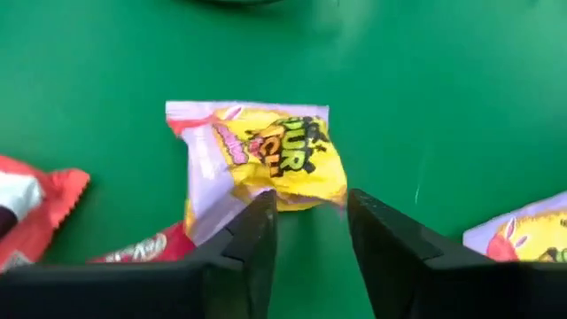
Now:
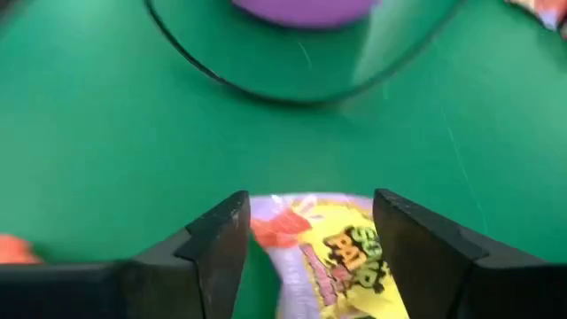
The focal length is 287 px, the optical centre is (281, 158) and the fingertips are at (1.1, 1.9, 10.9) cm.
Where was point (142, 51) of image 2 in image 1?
out of view
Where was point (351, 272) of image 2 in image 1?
[277, 154]
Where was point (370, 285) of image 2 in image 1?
[300, 166]
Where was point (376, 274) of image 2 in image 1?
[303, 153]
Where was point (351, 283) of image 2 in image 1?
[279, 168]
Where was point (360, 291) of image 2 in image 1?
[290, 175]
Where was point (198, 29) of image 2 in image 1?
out of view
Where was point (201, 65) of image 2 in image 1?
out of view
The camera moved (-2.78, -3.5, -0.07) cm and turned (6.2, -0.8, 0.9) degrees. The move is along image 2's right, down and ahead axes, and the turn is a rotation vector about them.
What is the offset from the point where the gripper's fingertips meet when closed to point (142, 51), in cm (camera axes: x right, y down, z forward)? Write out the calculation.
Same point in image 1: out of view, so can't triangulate
Depth ≈ 17.5 cm
Right of the camera = (x - centre x) × depth / focal length = (142 - 281) × 17.5 / 287 = -8.5 cm
Down from the camera = (y - centre y) × depth / focal length = (51 - 158) × 17.5 / 287 = -6.5 cm
Offset = (right, down, depth) - fingertips = (-8.5, -6.5, 17.5) - (1.1, 1.9, 10.9) = (-9.6, -8.4, 6.6) cm
Between the fingers? no
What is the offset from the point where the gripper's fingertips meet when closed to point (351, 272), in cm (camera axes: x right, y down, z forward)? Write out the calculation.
Same point in image 1: (277, 154)
Lens distortion: small
Without the rotation = (277, 154) rotated by (-6.2, 0.8, -0.9) degrees = (281, 185)
Shift in y = 185 - 272 = -87 px
Pixels from centre = 185 - 158 = 27 px
Depth = (focal length × move down - pixels from centre × move ahead) / shift = (287 × (-3.5) - 27 × (-0.07)) / (-87) = (-1004.5 - (-1.89)) / (-87) = -1002.61 / (-87) = 11.5 cm
Right of the camera = (x - centre x) × depth / focal length = (351 - 281) × 11.5 / 287 = 2.8 cm
Down from the camera = (y - centre y) × depth / focal length = (272 - 158) × 11.5 / 287 = 4.6 cm
Offset = (right, down, depth) - fingertips = (2.8, 4.6, 11.5) - (1.1, 1.9, 10.9) = (1.7, 2.7, 0.6) cm
Between the fingers? no
